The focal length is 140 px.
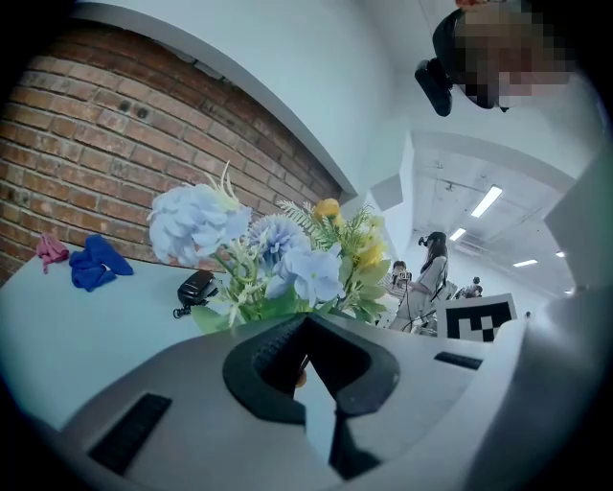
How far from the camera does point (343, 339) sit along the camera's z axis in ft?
0.221

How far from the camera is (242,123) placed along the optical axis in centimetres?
41.9

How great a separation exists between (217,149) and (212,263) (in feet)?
1.396

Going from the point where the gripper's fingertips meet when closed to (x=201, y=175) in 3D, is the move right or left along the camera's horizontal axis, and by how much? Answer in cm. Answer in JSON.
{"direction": "left", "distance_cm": 35.2}

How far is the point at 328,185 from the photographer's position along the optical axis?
861mm

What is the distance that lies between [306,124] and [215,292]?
0.668 meters

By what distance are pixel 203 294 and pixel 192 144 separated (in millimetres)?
462

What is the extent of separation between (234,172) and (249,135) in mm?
155

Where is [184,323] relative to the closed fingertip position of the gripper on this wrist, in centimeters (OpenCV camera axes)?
(-27.6, 12.7, 13.2)

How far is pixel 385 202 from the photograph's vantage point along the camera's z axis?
1035 millimetres

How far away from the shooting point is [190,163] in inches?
14.10

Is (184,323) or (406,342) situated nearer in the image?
(406,342)

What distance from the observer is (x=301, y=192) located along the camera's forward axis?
2.408ft

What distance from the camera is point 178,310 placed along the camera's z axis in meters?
0.250

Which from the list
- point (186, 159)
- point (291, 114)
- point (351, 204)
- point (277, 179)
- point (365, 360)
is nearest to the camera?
point (365, 360)

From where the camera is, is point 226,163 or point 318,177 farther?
point 318,177

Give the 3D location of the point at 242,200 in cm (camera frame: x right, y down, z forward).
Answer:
(-24.5, -16.5, 53.5)

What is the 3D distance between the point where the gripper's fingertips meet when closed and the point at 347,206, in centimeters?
92.1

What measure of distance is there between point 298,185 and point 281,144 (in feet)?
0.706

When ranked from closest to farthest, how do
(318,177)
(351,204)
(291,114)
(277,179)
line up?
1. (291,114)
2. (277,179)
3. (318,177)
4. (351,204)

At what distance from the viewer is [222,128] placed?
0.382 meters

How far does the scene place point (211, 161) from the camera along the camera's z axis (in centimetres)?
40.4

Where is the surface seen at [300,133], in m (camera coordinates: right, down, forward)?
(-0.018, -0.450, 0.517)

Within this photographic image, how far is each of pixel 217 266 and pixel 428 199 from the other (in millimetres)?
4412

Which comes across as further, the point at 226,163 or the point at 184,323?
the point at 226,163

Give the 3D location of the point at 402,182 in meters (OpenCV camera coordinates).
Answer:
(0.688, -0.421, 0.861)

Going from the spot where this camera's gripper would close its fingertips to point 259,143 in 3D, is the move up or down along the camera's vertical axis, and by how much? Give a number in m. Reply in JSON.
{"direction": "up", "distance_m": 0.447}
